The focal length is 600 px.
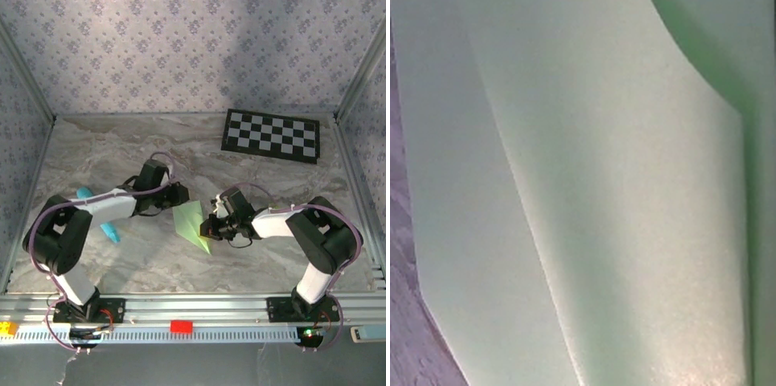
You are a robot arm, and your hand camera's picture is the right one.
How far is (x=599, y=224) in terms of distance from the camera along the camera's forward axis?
0.290 ft

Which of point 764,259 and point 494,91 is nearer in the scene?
point 764,259

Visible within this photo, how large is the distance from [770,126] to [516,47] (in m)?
0.047

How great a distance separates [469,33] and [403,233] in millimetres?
64

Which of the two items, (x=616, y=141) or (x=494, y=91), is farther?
(x=494, y=91)

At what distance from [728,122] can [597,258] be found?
3.1cm

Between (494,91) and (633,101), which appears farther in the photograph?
(494,91)

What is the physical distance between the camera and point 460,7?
10.9 cm

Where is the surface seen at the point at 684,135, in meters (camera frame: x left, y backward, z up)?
(-0.012, -0.074, 0.007)

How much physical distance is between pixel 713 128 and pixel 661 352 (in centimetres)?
3.2

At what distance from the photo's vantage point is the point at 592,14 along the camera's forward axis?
8.3 centimetres

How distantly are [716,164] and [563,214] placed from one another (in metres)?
0.031

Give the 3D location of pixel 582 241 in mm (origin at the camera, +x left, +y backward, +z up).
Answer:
(0, -92, -7)

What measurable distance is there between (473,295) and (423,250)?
0.071 feet

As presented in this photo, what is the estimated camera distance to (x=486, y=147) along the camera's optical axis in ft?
0.367

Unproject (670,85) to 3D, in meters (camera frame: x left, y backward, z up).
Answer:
(-0.011, -0.074, 0.013)

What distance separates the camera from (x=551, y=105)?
0.304 ft

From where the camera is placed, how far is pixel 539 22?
0.092 metres

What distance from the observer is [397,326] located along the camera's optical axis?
167 millimetres

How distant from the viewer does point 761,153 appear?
0.068 m

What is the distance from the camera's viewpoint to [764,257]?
0.069m
